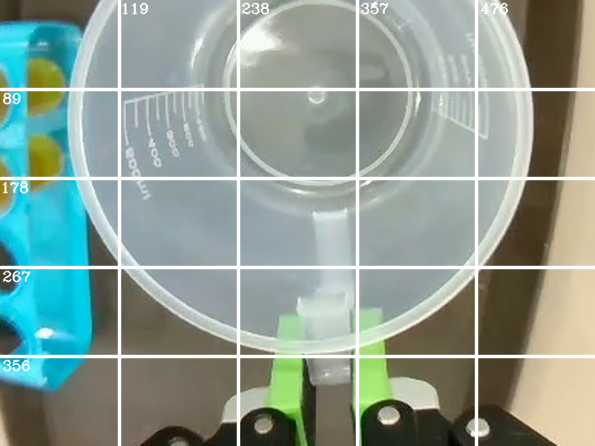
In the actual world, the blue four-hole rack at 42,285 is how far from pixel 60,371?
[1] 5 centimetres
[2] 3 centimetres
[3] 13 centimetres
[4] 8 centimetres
1
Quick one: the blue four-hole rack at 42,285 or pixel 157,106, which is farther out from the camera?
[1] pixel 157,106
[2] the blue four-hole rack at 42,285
2
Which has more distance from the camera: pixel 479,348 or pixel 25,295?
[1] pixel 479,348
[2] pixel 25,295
1
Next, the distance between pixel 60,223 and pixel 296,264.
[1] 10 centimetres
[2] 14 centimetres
2
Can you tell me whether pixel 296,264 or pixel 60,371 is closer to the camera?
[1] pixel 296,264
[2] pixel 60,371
1
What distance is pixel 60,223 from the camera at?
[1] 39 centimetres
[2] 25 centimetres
2
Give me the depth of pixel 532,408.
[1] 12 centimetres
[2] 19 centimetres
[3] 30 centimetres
3
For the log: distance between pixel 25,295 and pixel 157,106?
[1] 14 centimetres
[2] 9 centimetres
1
